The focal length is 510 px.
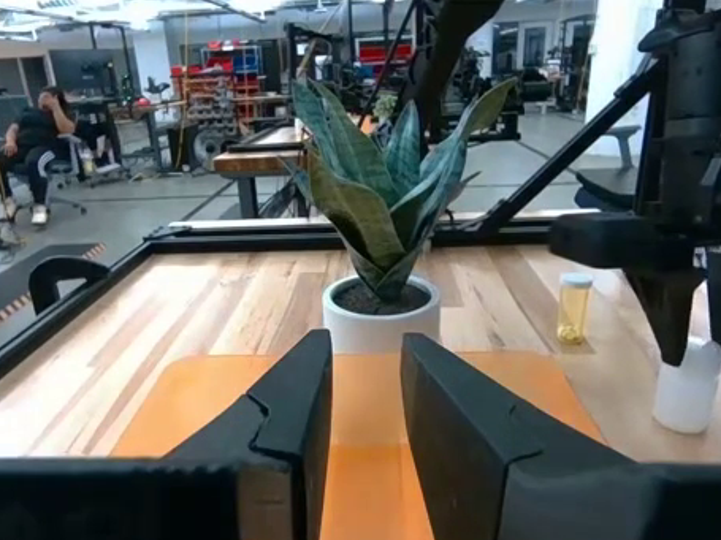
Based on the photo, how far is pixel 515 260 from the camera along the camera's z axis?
757mm

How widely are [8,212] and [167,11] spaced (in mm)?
2375

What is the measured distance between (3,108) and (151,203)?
63.57 inches

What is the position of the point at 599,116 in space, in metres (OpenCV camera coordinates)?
(0.345, -0.223, 0.765)

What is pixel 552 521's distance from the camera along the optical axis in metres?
0.05

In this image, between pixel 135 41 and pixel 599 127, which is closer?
pixel 599 127

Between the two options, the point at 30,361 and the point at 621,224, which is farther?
the point at 30,361

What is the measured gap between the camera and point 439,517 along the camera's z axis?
0.09m

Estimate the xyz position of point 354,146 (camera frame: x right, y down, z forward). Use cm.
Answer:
(-0.5, -8.2, 34.2)

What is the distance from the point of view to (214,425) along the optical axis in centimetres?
6.7

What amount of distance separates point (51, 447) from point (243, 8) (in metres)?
5.13

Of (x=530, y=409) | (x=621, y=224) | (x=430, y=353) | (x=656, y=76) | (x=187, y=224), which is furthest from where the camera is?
(x=187, y=224)

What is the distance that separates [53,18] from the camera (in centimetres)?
457.3

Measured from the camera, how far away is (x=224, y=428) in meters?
0.07

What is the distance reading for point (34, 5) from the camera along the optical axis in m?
4.49

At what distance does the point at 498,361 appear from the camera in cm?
37.1

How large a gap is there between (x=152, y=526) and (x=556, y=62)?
17.884ft

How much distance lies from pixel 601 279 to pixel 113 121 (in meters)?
5.21

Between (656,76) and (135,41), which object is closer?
(656,76)

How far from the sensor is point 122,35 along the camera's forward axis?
15.407 feet

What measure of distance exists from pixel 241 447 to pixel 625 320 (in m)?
0.59

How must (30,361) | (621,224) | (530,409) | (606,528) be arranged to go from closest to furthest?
(606,528) → (530,409) → (621,224) → (30,361)

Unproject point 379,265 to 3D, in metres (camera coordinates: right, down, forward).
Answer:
(0.012, -0.003, 0.354)
